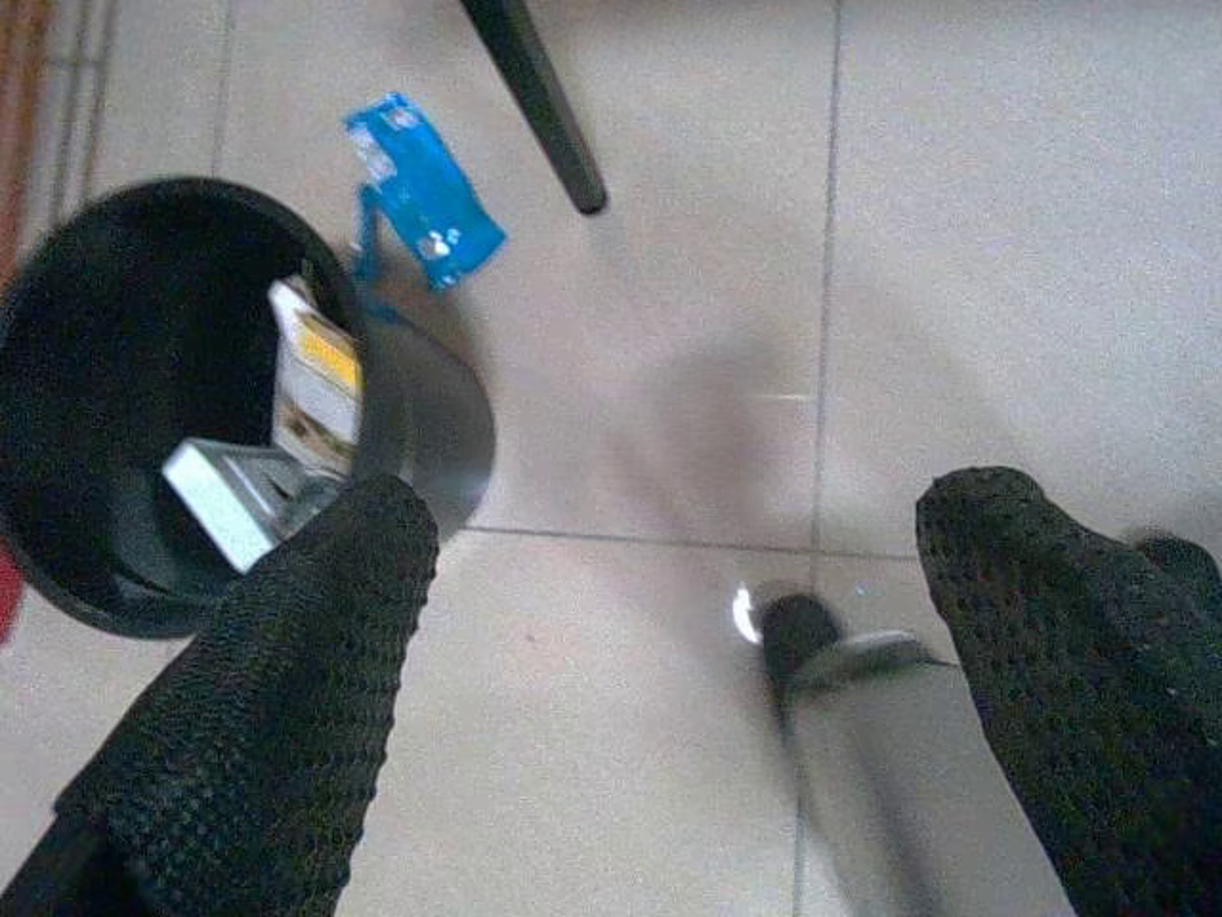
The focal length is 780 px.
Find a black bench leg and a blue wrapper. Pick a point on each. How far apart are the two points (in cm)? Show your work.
Black bench leg: pixel (558, 132), depth ≈ 47.3 cm
Blue wrapper: pixel (417, 186), depth ≈ 58.8 cm
Gap in the image plane ≈ 11.7 cm
Depth gap = 58.8 - 47.3 = 11.5 cm
Straight-line distance = √(gap in the image plane² + depth gap²) = √(11.7² + 11.5²) = 16.4 cm
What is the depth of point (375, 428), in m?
0.388
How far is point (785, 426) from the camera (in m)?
0.569
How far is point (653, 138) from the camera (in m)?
0.591
